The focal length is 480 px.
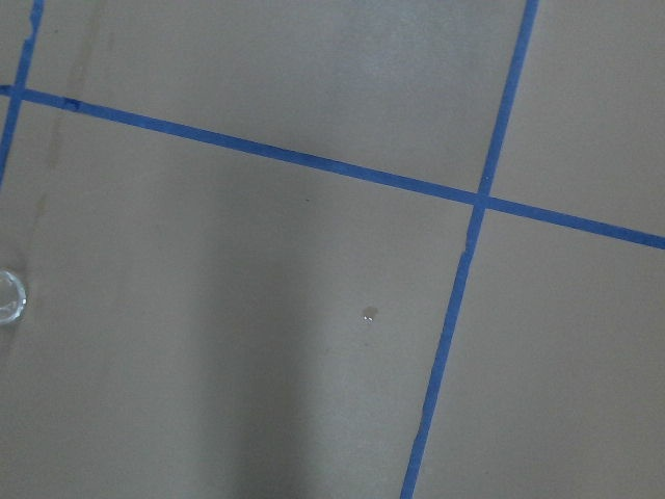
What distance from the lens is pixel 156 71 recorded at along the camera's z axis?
0.402 meters

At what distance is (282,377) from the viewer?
40.4cm

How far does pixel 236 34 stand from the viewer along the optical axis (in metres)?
0.399

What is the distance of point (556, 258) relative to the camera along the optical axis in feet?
1.294

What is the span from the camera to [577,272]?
1.293ft

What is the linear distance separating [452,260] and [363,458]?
18.2 centimetres

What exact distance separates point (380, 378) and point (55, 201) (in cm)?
31.3

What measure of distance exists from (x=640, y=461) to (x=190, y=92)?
48.4 cm

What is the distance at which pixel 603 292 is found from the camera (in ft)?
1.292

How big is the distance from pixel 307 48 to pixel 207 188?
0.143m

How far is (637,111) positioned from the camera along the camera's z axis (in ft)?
1.278

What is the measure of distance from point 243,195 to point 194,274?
78 millimetres

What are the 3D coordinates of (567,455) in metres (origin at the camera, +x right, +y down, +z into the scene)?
(0.194, 0.173, 0.398)

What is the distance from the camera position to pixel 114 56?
403 millimetres

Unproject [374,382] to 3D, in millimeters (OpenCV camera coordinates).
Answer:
(34, 112, 401)

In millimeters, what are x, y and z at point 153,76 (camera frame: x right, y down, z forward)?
(-151, -144, 402)

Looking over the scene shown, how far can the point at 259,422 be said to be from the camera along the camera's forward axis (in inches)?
15.94

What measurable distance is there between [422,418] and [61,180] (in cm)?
36.3
